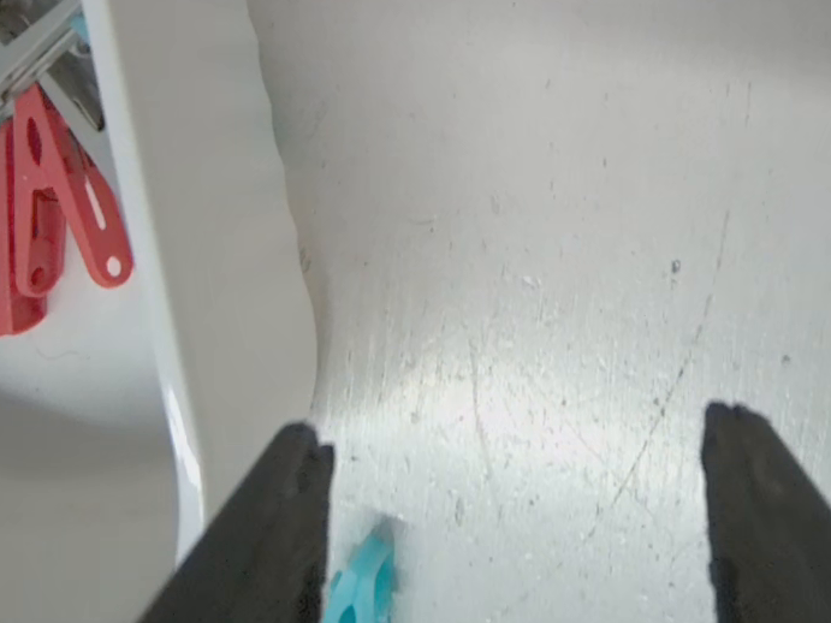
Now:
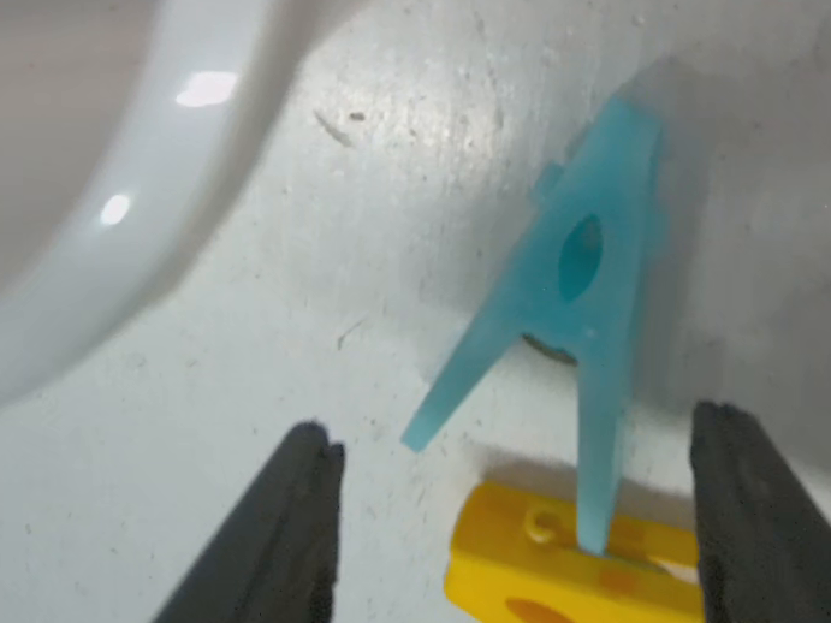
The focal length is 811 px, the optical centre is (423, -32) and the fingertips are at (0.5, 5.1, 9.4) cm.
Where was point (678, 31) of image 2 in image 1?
[397, 503]
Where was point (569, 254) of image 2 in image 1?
out of view
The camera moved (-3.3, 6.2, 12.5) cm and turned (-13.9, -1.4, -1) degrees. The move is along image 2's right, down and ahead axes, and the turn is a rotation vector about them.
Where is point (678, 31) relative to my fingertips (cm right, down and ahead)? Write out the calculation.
Same point in image 1: (397, 503)
Lens distortion: small
Without the rotation = (397, 503) rotated by (13.9, 1.4, 1) degrees = (412, 255)
Shift in x = 412 - 678 = -266 px
Pixels from centre = 412 - 423 = -11 px
Depth = (focal length * move right - pixels from centre * move ahead) / shift = (811 * (-3.3) - (-11) * 12.5) / (-266) = (-2676.3 - (-137.5)) / (-266) = -2538.8 / (-266) = 9.5 cm
Right of the camera = (x - centre x) * depth / focal length = (678 - 423) * 9.5 / 811 = 3.0 cm
Down from the camera = (y - centre y) * depth / focal length = (31 - (-32)) * 9.5 / 811 = 0.7 cm
Offset = (right, down, depth) - fingertips = (3.0, 0.7, 9.5) - (0.5, 5.1, 9.4) = (2.5, -4.4, 0.1) cm
Between the fingers? no
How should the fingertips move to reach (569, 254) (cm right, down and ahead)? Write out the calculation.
Same point in image 1: out of view, so can't triangulate
Depth: about 9.3 cm
Right of the camera: about 1.7 cm
Down from the camera: about 3.1 cm
Offset = (right, down, depth) - fingertips = (1.7, 3.1, 9.3) - (0.5, 5.1, 9.4) = (1.2, -2.0, -0.1) cm
Between the fingers? no
